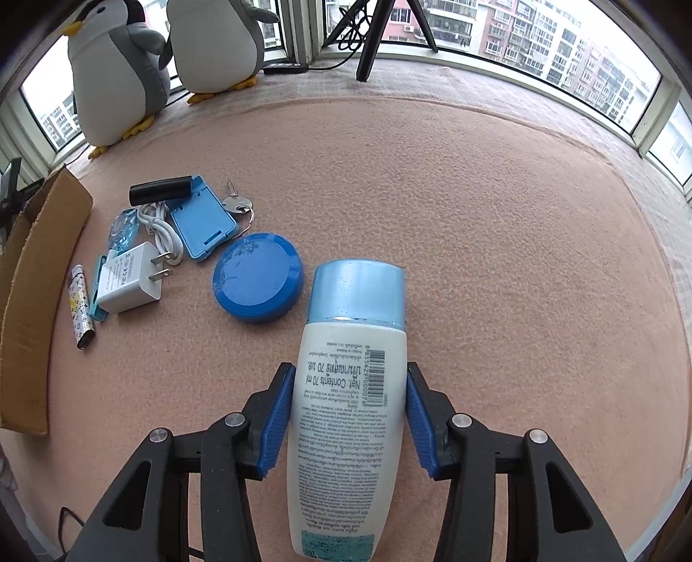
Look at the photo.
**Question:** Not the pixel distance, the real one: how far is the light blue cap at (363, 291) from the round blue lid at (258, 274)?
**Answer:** 0.060 meters.

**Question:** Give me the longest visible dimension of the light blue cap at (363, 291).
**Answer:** 0.039 meters.

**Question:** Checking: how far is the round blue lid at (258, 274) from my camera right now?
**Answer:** 0.130 meters.

